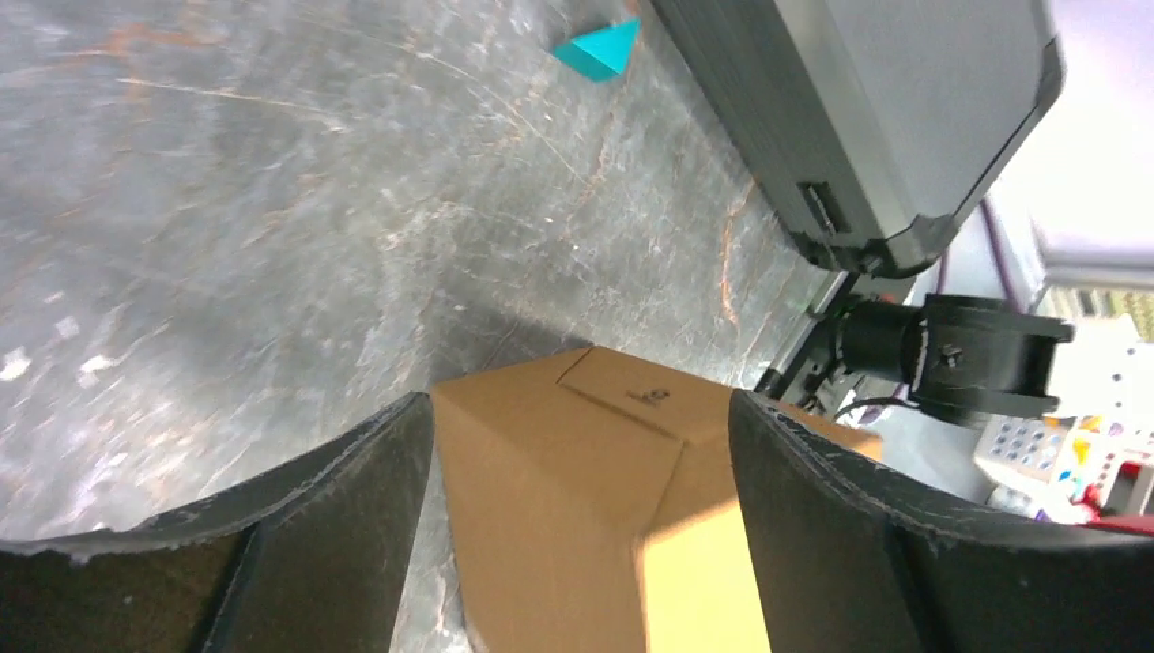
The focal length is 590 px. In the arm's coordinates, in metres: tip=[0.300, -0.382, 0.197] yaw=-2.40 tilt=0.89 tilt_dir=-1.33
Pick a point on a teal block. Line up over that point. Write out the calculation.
Teal block: at (599, 51)
Where the gripper would land: (400, 326)
Gap right in the image ≈ 0.105 m
Gap up in the image ≈ 0.145 m
Image right, in the arm's axes = (cos(yaw), sin(yaw)) = (cos(-2.40), sin(-2.40)) = (-0.737, -0.675)
Image up, in the arm's axes = (-sin(yaw), cos(yaw)) = (0.675, -0.737)
Move = gap right × image right + gap up × image up = 0.105 × (-0.737, -0.675) + 0.145 × (0.675, -0.737) = (0.020, -0.178) m
Goal = tip + move = (0.300, -0.382) + (0.020, -0.178) = (0.320, -0.560) m
Length of the move = √(0.020² + (-0.178)²) = 0.179 m
Lined up already (within 0.02 m)? 0.179 ≥ 0.02, so no
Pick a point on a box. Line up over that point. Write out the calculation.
Box: at (607, 567)
Where the gripper would land: (400, 326)
Gap right in the image ≈ 0.017 m
Gap up in the image ≈ -0.058 m
Image right, in the arm's axes = (cos(yaw), sin(yaw)) = (cos(-2.40), sin(-2.40)) = (-0.737, -0.675)
Image up, in the arm's axes = (-sin(yaw), cos(yaw)) = (0.675, -0.737)
Move = gap right × image right + gap up × image up = 0.017 × (-0.737, -0.675) + (-0.058) × (0.675, -0.737) = (-0.052, 0.031) m
Goal = tip + move = (0.300, -0.382) + (-0.052, 0.031) = (0.248, -0.351) m
Length of the move = √((-0.052)² + 0.031²) = 0.061 m
Lined up already (within 0.02 m)? 0.061 ≥ 0.02, so no
